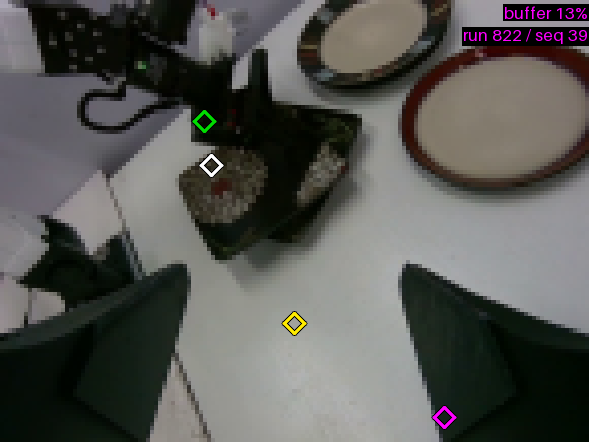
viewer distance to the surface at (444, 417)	4 inches
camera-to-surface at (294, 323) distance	16 inches
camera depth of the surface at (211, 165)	20 inches
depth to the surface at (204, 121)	17 inches
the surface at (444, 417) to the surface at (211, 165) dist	18 inches
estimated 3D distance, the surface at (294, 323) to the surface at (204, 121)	10 inches
